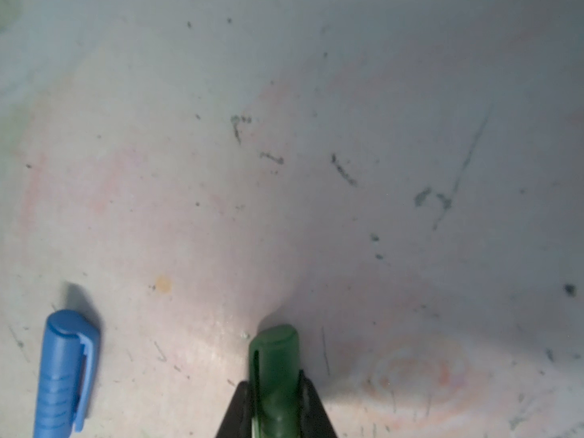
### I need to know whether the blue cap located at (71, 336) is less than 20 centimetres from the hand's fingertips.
yep

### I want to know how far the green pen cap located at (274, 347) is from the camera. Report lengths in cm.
8.6 centimetres

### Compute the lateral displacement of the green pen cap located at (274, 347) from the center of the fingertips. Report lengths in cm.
right: 0.2 centimetres

